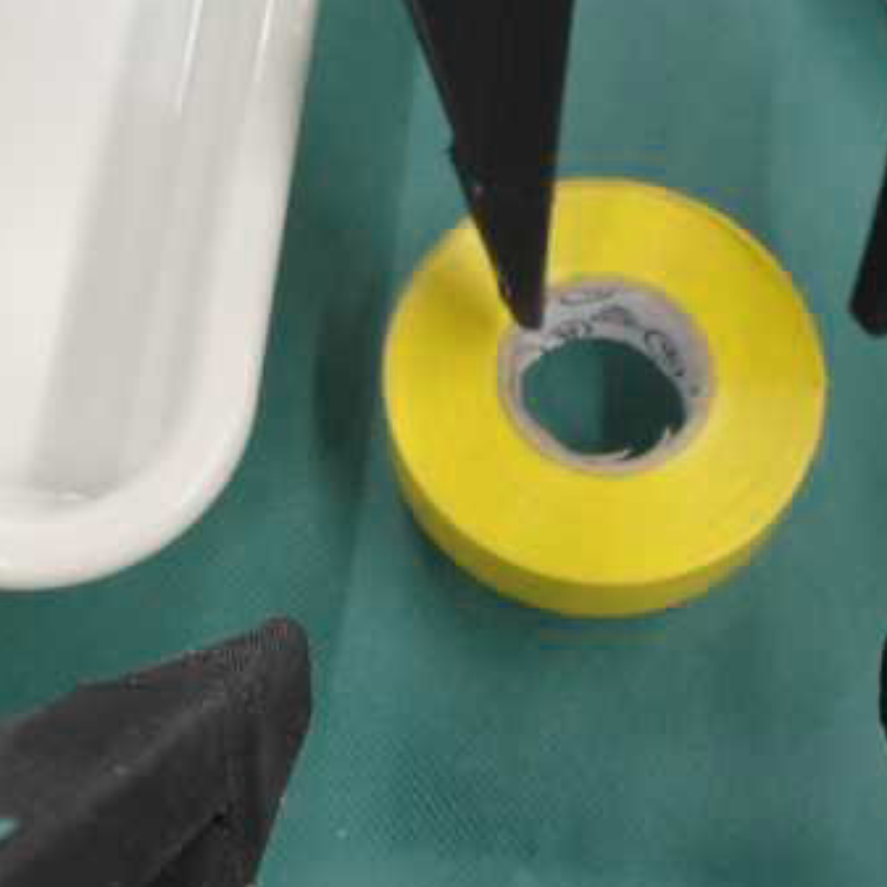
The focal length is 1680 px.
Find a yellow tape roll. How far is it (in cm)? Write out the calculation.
Location: (577, 535)
Edge pixels: (476, 577), (719, 213)
Apparent span = √((719 − 476)² + (577 − 213)²) = 438 px
True span ≈ 7.6 cm
Distance = focal length × true span / apparent span = 1680 × 7.6 / 438 = 29.2 cm
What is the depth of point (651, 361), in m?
0.298
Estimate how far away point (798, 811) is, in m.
0.275
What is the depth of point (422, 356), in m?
0.274
